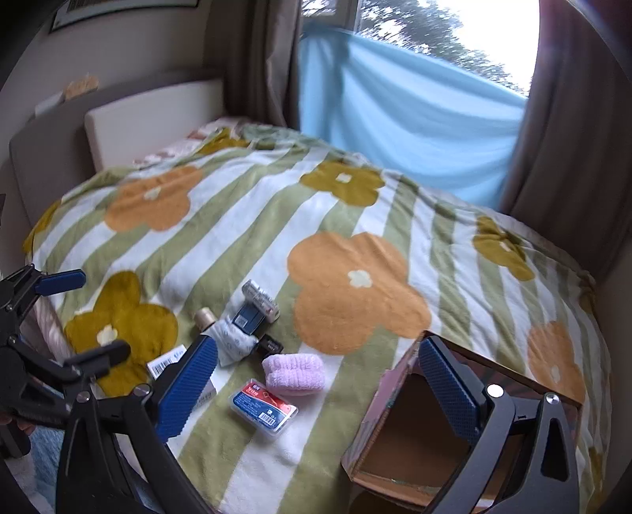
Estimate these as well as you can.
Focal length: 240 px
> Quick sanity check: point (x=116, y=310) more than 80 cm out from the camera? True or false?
False
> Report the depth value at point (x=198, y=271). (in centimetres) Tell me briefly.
The estimated depth of point (x=198, y=271) from the camera is 40.2 cm.
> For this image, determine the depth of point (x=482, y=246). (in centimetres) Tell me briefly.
Measured from the camera, point (x=482, y=246) is 56.9 cm away.
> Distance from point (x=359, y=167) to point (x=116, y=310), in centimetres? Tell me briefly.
Point (x=116, y=310) and point (x=359, y=167) are 80.0 cm apart.
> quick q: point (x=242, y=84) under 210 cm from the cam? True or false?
True
